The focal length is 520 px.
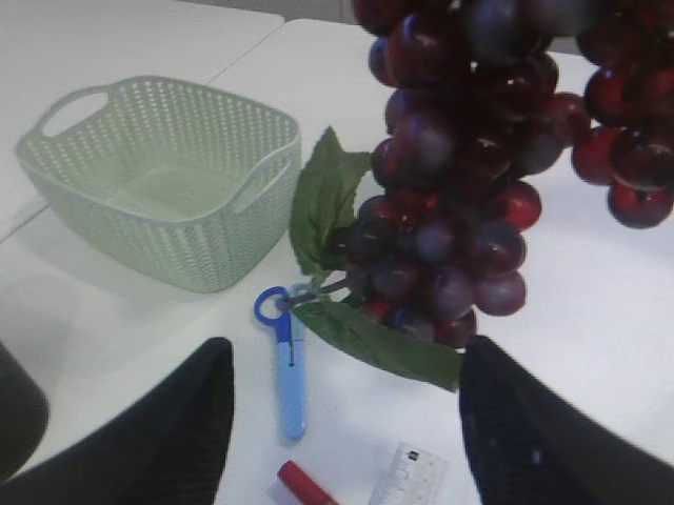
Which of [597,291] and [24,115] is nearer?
[597,291]

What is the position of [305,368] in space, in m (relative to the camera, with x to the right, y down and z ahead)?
(-0.022, 0.092, 0.359)

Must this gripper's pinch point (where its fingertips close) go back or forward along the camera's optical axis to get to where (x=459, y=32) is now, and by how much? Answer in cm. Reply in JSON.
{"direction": "forward", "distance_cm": 3.0}

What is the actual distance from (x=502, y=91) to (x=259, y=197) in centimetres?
24.1

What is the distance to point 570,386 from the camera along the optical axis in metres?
0.341

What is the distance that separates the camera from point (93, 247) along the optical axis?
45.6 centimetres

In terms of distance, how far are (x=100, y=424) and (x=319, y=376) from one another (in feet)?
0.473

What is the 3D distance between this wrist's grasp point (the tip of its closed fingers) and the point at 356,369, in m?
0.244

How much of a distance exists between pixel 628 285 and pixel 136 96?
1.481ft

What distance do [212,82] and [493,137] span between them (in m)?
0.562

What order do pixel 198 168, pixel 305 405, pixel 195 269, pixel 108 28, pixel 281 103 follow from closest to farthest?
pixel 305 405 → pixel 195 269 → pixel 198 168 → pixel 281 103 → pixel 108 28

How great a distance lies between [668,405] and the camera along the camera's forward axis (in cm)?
32.9

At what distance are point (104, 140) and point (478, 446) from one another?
0.467 m

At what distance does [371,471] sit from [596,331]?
18.8 cm

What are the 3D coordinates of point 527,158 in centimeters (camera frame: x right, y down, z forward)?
(6.3, -2.6, 17.2)

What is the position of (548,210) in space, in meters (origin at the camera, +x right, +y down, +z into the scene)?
(0.186, -0.022, 0.459)

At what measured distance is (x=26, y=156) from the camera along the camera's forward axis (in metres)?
0.415

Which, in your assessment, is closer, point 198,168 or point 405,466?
point 405,466

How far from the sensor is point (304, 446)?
1.050ft

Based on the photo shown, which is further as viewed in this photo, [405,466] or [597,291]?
[597,291]

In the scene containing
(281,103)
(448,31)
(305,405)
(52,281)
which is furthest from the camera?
(281,103)

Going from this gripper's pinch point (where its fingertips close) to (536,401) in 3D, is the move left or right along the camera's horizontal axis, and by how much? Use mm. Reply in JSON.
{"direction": "right", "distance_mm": 31}

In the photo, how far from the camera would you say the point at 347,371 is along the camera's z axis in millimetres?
355

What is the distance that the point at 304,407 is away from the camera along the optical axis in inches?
13.24

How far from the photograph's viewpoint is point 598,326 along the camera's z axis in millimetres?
372

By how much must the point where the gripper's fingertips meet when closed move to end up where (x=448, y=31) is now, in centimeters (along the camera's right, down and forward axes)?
(3.0, -9.1, 3.0)

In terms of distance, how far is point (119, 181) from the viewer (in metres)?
0.503
